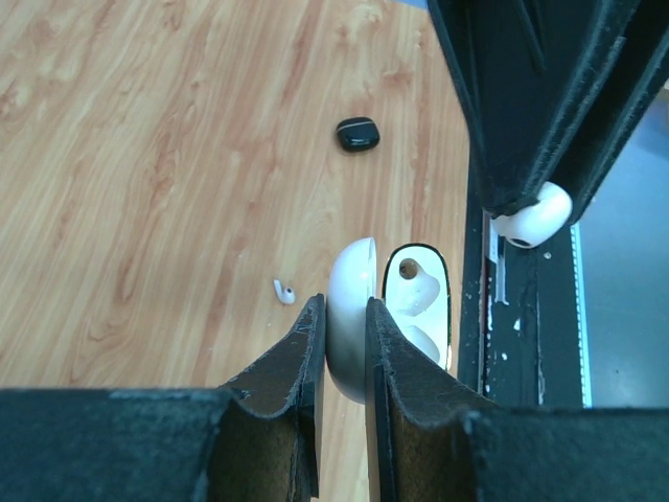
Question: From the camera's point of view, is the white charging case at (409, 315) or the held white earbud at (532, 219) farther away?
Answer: The white charging case

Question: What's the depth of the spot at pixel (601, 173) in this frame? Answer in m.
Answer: About 0.118 m

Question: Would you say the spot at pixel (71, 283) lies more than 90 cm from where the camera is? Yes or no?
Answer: No

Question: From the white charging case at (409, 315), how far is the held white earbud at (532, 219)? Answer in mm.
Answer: About 52 mm

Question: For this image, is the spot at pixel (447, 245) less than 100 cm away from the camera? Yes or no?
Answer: Yes

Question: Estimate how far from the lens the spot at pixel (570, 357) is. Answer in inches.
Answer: About 20.4 in

